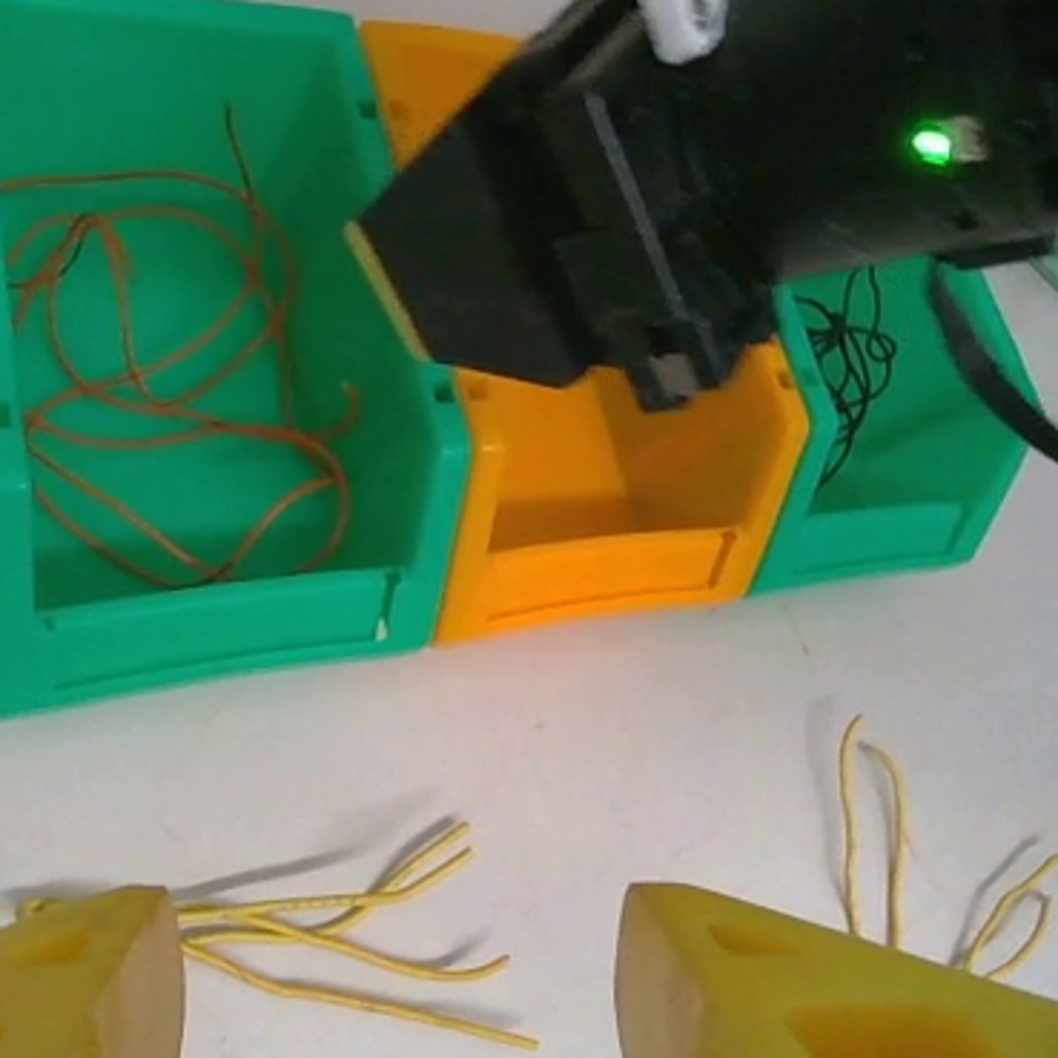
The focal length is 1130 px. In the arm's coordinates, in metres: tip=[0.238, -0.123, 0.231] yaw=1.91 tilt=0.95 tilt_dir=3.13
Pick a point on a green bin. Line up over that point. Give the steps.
Green bin: at (207, 640)
Spot straight below the gripper: (21, 999)
Gap right in the picture ≈ 0.031 m
Gap up in the picture ≈ 0.084 m
Picture right, in the arm's axes = (cos(yaw), sin(yaw)) = (cos(1.91), sin(1.91)) = (-0.333, 0.943)
Picture up, in the arm's axes = (-sin(yaw), cos(yaw)) = (-0.943, -0.333)
Move = gap right × picture right + gap up × picture up = 0.031 × (-0.333, 0.943) + 0.084 × (-0.943, -0.333) = (-0.090, 0.001) m
Goal = tip + move = (0.238, -0.123) + (-0.090, 0.001) = (0.148, -0.122) m
Length of the move = √((-0.090)² + 0.001²) = 0.090 m
Lined up before the move (within 0.02 m)? 0.090 ≥ 0.02, so no
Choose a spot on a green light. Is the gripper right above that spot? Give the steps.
Green light: at (933, 139)
Spot straight below the gripper: (21, 999)
Gap right in the picture ≈ 0.088 m
Gap up in the picture ≈ 0.115 m
Picture right, in the arm's axes = (cos(yaw), sin(yaw)) = (cos(1.91), sin(1.91)) = (-0.333, 0.943)
Picture up, in the arm's axes = (-sin(yaw), cos(yaw)) = (-0.943, -0.333)
Move = gap right × picture right + gap up × picture up = 0.088 × (-0.333, 0.943) + 0.115 × (-0.943, -0.333) = (-0.138, 0.045) m
Goal = tip + move = (0.238, -0.123) + (-0.138, 0.045) = (0.100, -0.078) m
Length of the move = √((-0.138)² + 0.045²) = 0.145 m
Lined up (within 0.02 m)? 0.145 ≥ 0.02, so no
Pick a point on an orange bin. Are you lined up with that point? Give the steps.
Orange bin: at (609, 569)
Spot straight below the gripper: (21, 999)
Gap right in the picture ≈ 0.152 m
Gap up in the picture ≈ 0.119 m
Picture right, in the arm's axes = (cos(yaw), sin(yaw)) = (cos(1.91), sin(1.91)) = (-0.333, 0.943)
Picture up, in the arm's axes = (-sin(yaw), cos(yaw)) = (-0.943, -0.333)
Move = gap right × picture right + gap up × picture up = 0.152 × (-0.333, 0.943) + 0.119 × (-0.943, -0.333) = (-0.163, 0.104) m
Goal = tip + move = (0.238, -0.123) + (-0.163, 0.104) = (0.075, -0.019) m
Length of the move = √((-0.163)² + 0.104²) = 0.193 m
Lined up (within 0.02 m)? 0.193 ≥ 0.02, so no
